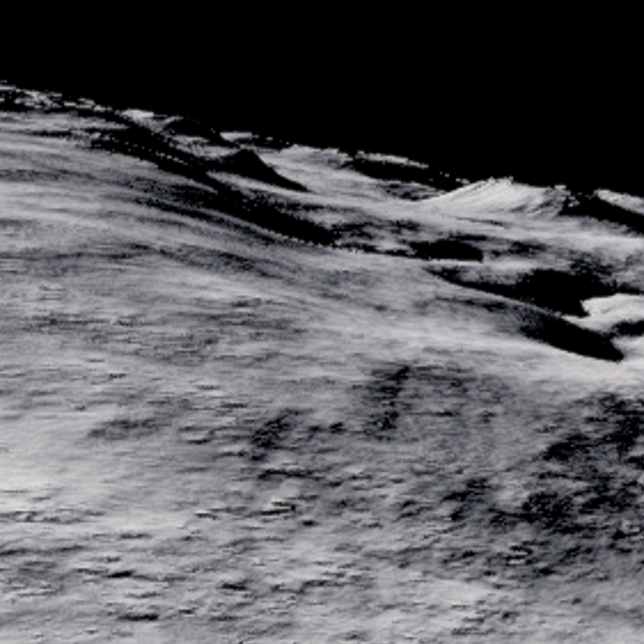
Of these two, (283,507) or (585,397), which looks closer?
(283,507)

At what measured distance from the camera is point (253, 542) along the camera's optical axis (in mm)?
30576

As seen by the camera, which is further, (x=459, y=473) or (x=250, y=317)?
(x=250, y=317)

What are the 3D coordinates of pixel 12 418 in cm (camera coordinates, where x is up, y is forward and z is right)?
(-463, 3995, -1479)

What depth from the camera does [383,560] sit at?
104 ft

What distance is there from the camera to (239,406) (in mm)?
45932

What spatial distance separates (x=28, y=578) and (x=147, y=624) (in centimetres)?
420

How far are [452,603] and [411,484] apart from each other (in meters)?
10.8

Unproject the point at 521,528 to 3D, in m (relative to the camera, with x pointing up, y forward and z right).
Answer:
(-10.49, 36.97, 10.36)

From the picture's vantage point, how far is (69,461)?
3525 centimetres

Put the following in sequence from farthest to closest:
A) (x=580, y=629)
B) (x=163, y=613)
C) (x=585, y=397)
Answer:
(x=585, y=397)
(x=580, y=629)
(x=163, y=613)

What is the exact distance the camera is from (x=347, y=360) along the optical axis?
2300 inches

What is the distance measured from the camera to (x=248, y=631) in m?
24.0

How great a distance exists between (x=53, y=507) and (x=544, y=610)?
19.7m

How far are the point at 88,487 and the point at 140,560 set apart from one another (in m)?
6.62

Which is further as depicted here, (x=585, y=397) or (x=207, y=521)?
(x=585, y=397)

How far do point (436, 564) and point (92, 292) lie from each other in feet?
144

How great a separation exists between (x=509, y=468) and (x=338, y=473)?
1141 cm

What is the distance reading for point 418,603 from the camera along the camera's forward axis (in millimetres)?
28368

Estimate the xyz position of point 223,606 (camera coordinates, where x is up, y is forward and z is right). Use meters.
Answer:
(-9.06, 25.19, -2.86)

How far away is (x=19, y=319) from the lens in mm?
57122

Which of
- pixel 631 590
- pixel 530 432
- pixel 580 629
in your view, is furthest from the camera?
pixel 530 432

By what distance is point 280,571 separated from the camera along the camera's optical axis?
28.5 m
